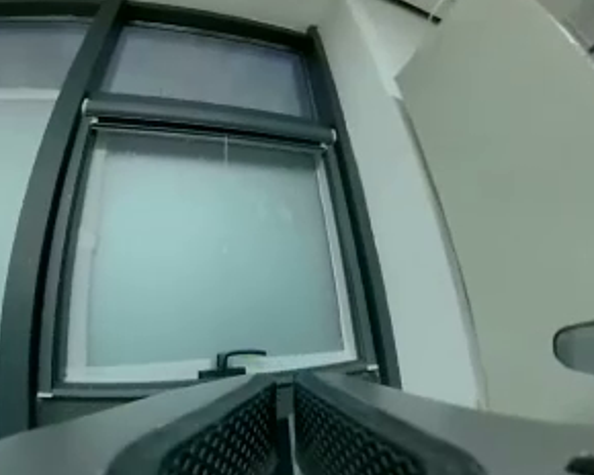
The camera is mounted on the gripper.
Along the viewing direction, how far away is point (552, 183)? Roughly is fine. -> Around 44 cm.
Let me check the distance from point (504, 111) to point (68, 205). Roughly is fine. -> Around 102 cm.
Find the depth of point (336, 275). Roughly is fine. -> Around 95 cm.
Work out how far point (318, 21) is from the camera's viewpoint. Roughly is fine. -> Around 134 cm.
Could you estimate how far point (134, 301) is from the camera? Roughly is fine. -> Around 72 cm.
Where along the depth axis is point (68, 205), counting from the camera? Roughly is fine. -> Around 67 cm.
